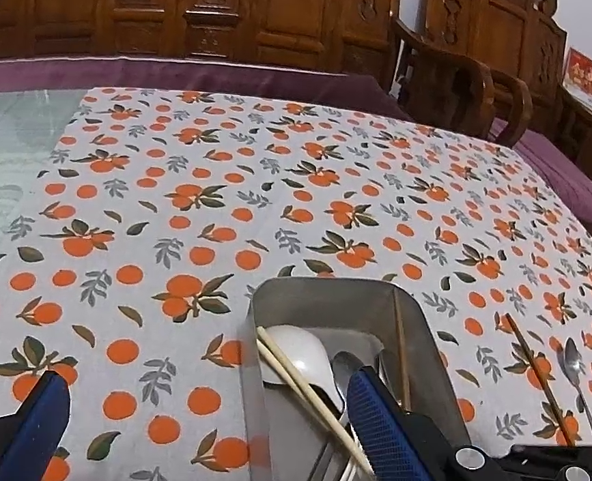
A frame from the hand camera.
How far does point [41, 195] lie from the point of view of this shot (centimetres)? 36.2 centimetres
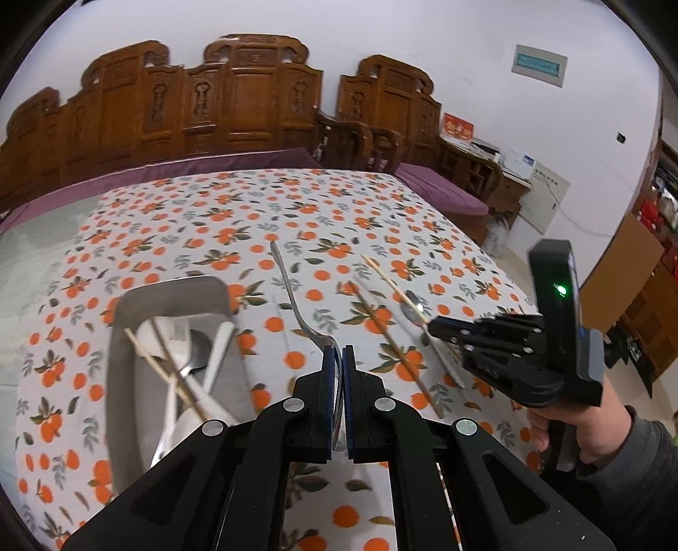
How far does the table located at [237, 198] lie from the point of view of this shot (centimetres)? 47.3 centimetres
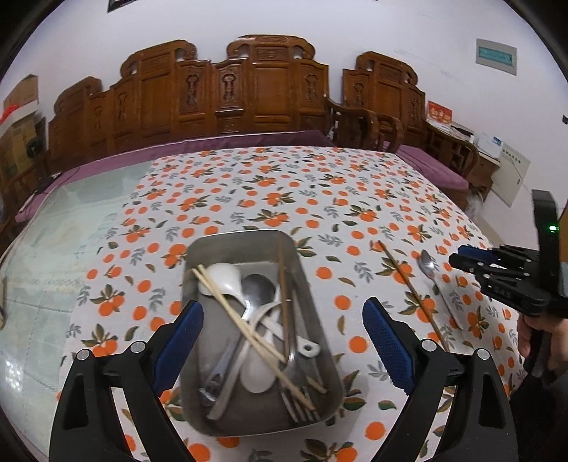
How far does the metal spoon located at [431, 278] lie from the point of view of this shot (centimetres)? 28.0 centimetres
